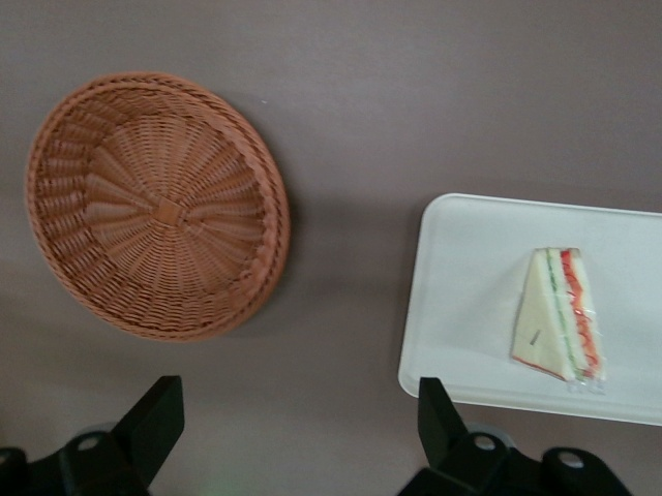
point <534, 395> z distance from camera (inches)	20
point <365, 218> to point <168, 399> dist (inches)	14
point <470, 465> camera range (inches)	4
farther object (point <365, 218> | point <168, 399>)	point <365, 218>
point <23, 76> observed depth (inches)	18
